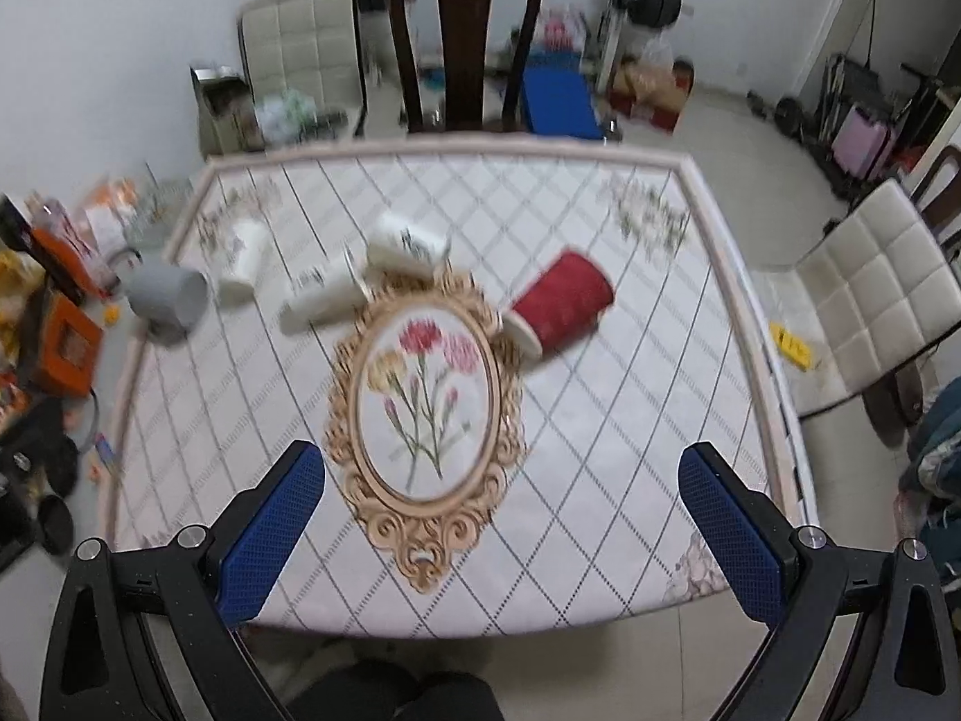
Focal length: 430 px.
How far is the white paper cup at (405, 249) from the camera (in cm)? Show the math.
Actual size: about 6.5 cm
Edges: (395, 272), (417, 225)
Apparent size = sqrt((417 - 395)^2 + (272 - 225)^2) = 52 px
Distance = focal length * actual size / apparent size = 430 * 6.5 / 52 = 53.8 cm
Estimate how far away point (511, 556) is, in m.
0.384
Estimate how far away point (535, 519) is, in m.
0.405
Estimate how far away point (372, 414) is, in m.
0.449
